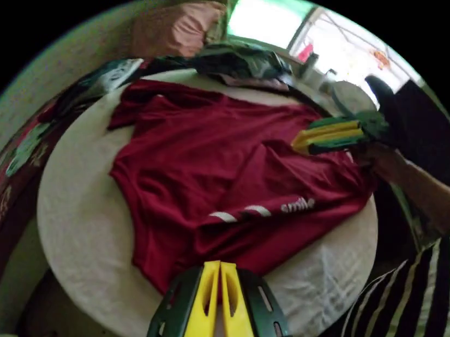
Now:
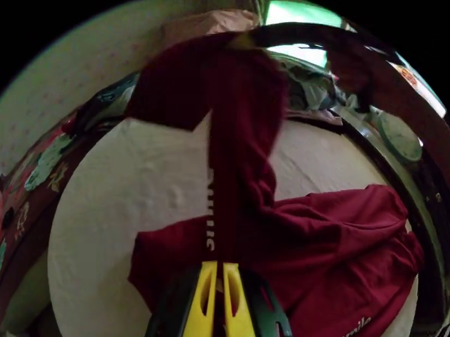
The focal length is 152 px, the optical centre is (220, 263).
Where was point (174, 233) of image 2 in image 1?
[141, 147]
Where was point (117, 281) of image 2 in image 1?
[96, 188]
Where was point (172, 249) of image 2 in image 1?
[139, 154]
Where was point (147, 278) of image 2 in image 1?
[120, 173]
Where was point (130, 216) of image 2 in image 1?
[109, 149]
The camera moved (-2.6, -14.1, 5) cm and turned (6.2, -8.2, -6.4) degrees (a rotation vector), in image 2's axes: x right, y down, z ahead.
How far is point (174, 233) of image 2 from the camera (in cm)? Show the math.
In image 1: (141, 147)
Lens distortion: too large to triangulate
Estimated depth ≈ 16.6 cm
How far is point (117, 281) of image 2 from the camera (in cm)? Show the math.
In image 1: (96, 188)
Lens distortion: too large to triangulate
Estimated depth ≈ 16.5 cm
